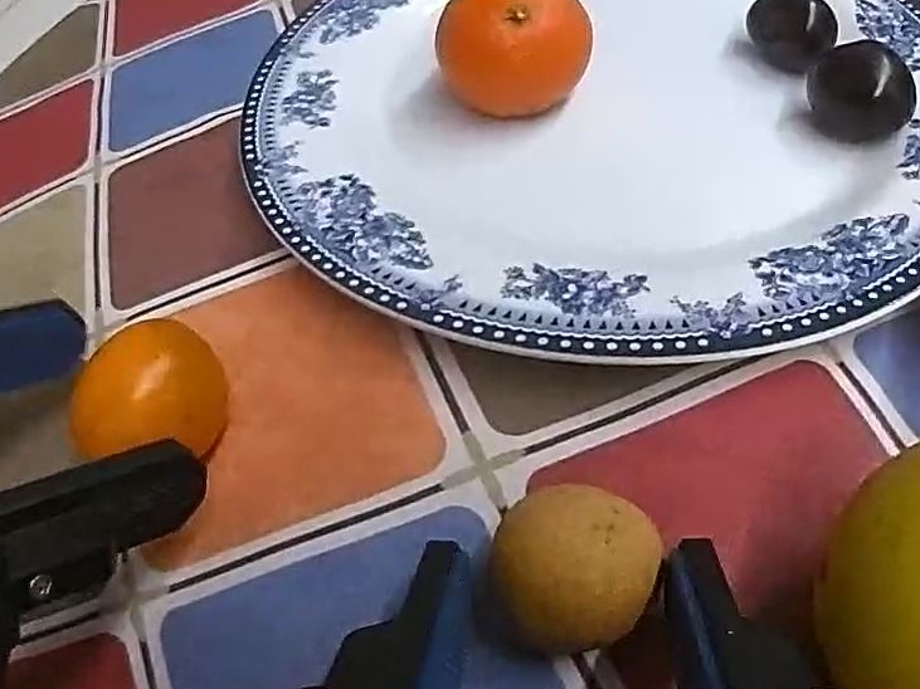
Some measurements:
Find the distance between the tan round fruit @ column 572, row 552 and the camera. Give it in centimeters. Round it. Return JSON. Answer: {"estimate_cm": 11}
check: width of the tan round fruit @ column 572, row 552 < 1 cm? Return JSON. Answer: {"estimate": false}
Estimate how far from the lens the dark plum @ column 789, row 24 is. Give it in centimeters. Round it. Return JSON. Answer: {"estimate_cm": 20}
